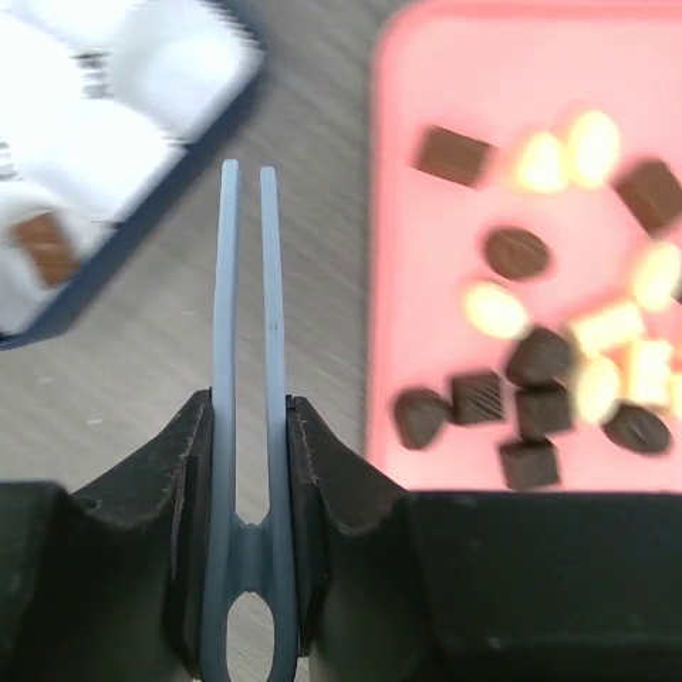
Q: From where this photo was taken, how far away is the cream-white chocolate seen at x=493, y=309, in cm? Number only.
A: 28
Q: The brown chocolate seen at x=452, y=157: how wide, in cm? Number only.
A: 2
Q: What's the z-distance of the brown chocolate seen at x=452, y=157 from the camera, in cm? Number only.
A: 27
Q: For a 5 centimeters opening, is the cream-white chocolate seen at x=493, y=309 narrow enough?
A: yes
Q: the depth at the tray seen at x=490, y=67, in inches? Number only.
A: 11
